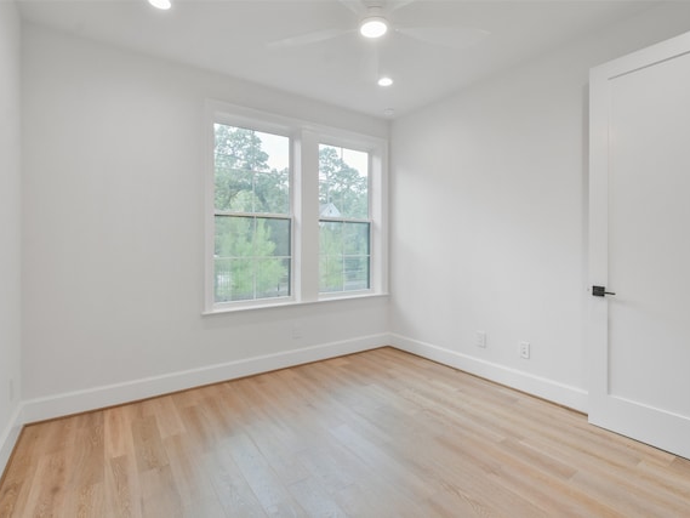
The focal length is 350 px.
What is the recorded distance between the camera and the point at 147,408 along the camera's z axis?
2.53 m

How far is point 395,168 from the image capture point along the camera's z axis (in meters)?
4.10

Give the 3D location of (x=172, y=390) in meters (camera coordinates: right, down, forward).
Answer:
(-1.41, 1.07, 2.79)

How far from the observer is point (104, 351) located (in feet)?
8.30

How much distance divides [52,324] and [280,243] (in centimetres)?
190

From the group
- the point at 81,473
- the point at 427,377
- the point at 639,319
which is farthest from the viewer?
the point at 427,377

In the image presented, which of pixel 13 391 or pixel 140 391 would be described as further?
pixel 140 391

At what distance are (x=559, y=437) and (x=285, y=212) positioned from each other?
2848 mm

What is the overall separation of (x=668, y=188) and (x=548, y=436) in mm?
1657

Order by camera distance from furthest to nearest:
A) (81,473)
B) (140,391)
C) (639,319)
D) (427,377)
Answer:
(427,377), (140,391), (639,319), (81,473)

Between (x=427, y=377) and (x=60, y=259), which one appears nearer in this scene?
(x=60, y=259)

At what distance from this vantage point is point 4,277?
1900 mm

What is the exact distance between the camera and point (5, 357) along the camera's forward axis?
1.93 m

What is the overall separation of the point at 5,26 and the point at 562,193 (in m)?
3.75

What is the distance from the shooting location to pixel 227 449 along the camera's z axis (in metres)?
2.02

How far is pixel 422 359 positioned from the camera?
3.73 m

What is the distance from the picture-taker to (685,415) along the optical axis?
203 cm

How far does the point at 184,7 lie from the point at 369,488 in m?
2.97

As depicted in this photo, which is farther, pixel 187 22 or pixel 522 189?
pixel 522 189

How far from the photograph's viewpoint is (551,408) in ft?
8.61

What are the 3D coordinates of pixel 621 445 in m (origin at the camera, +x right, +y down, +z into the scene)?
(1.66, 1.12, 2.13)

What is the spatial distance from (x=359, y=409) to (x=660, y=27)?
3.17 meters

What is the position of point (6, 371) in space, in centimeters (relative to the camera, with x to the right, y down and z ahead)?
(-196, 65, 195)
